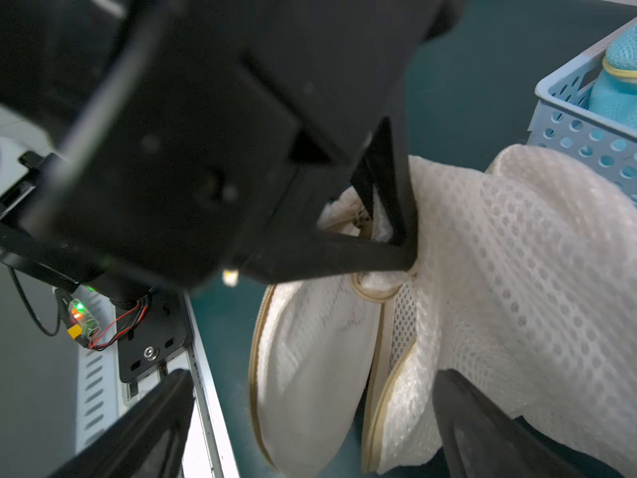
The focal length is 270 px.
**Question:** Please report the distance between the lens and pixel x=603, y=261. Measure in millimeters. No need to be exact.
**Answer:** 108 millimetres from the camera.

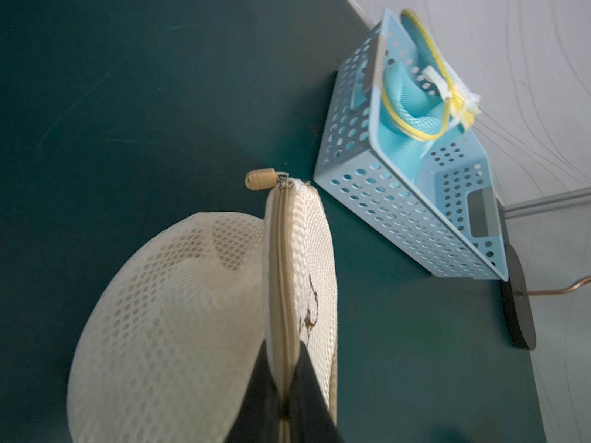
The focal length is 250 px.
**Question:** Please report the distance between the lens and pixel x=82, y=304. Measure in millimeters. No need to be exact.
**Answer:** 130 millimetres from the camera.

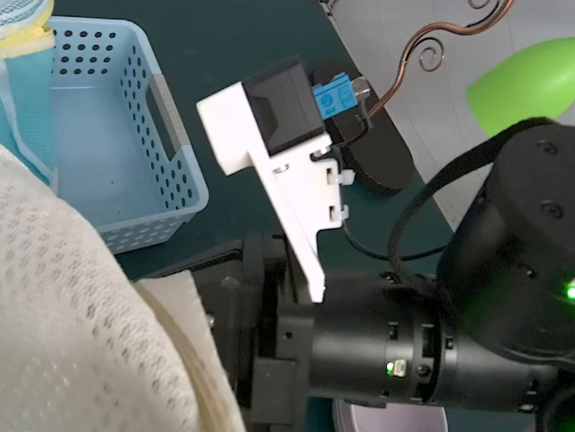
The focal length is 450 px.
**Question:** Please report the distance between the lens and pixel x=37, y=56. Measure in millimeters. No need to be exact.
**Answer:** 371 millimetres from the camera.

